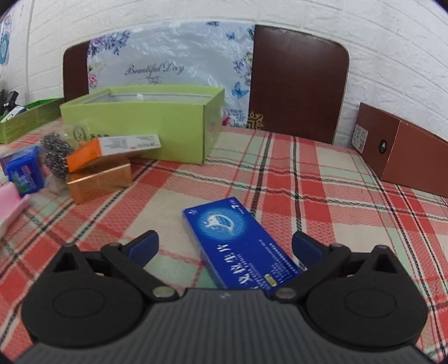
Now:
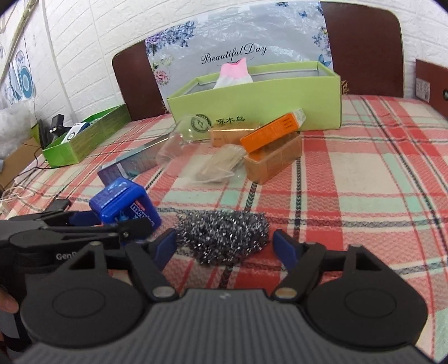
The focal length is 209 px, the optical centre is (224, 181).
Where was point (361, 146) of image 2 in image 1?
[208, 189]
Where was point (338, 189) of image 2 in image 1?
[127, 231]
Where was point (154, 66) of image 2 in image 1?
[90, 68]
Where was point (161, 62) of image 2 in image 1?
[95, 66]
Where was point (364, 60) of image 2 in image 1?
[289, 94]
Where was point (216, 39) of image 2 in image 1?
[142, 52]
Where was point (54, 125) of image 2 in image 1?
[8, 100]
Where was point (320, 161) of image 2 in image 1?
[139, 196]
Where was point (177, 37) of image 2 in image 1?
[113, 44]
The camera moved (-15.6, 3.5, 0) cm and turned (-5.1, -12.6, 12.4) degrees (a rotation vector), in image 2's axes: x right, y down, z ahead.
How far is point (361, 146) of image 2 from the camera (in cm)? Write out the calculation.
Match in image 1: (208, 189)
Lens distortion: too large to triangulate
Depth by eye ~ 24.1 cm
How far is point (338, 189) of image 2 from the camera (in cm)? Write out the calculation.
Match in image 1: (127, 231)
Lens distortion: too large to triangulate
Depth by eye ~ 19.2 cm
